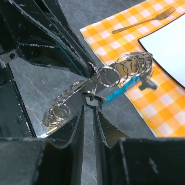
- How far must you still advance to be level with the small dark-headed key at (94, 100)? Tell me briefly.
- Roughly 7 millimeters ahead of the tips.
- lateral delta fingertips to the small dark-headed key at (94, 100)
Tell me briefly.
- Probably 5 millimeters to the right.
